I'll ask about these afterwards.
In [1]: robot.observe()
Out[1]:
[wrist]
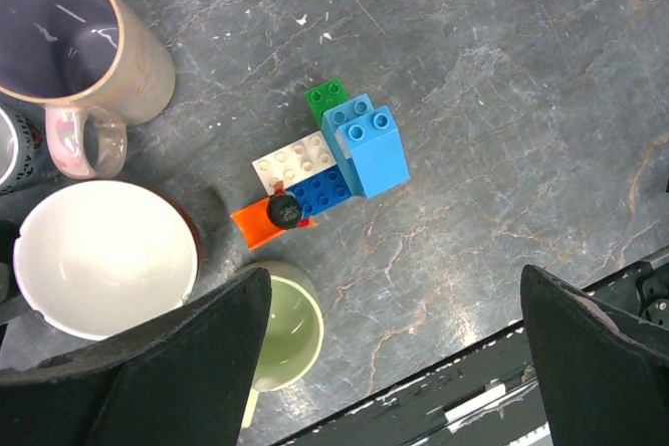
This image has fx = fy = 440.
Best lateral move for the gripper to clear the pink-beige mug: right.
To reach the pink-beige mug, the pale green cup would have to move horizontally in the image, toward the left.
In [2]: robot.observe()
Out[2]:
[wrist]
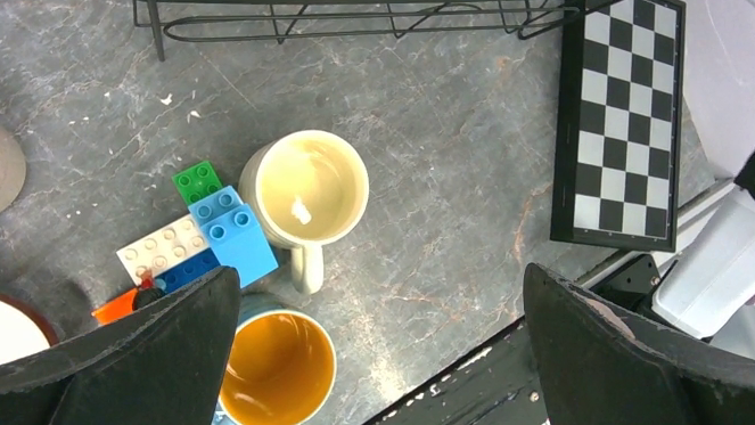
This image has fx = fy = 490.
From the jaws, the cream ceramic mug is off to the left as seen in the photo.
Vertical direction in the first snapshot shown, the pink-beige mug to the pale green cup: down.
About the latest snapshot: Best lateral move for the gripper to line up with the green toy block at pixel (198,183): left.
